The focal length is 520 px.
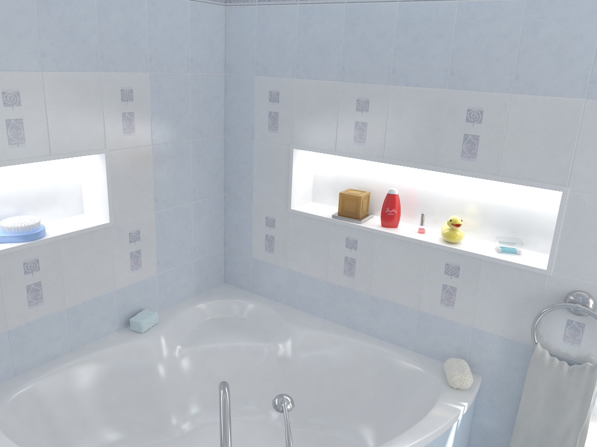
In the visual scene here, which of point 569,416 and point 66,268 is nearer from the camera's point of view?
point 569,416

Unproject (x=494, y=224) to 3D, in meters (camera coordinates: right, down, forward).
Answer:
(0.87, 0.00, 2.31)

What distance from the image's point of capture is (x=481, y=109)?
2.04m

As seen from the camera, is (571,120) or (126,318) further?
(126,318)

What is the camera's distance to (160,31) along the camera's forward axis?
237 centimetres

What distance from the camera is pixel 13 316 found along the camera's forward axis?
81.8 inches

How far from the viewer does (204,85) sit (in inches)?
105

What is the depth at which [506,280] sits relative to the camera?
2.13 m

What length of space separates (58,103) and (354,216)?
1390 mm

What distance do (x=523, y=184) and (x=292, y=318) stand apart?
133 centimetres

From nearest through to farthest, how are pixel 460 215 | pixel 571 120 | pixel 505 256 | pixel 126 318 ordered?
pixel 571 120, pixel 505 256, pixel 460 215, pixel 126 318

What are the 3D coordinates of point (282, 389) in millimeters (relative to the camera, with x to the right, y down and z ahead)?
(-80, 830, 2586)

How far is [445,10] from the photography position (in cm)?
204

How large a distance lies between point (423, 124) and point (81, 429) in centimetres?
198

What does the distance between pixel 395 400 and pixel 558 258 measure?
38.3 inches

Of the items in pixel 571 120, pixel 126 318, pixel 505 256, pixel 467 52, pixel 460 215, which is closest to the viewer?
pixel 571 120

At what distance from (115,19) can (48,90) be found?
1.42 feet

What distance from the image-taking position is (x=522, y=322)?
2.14 meters

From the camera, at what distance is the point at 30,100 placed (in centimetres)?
195

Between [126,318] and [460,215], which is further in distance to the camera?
[126,318]

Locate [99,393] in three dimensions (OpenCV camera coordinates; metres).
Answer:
(-0.89, 0.76, 2.32)

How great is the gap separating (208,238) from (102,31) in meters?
1.22

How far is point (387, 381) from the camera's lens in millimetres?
2446
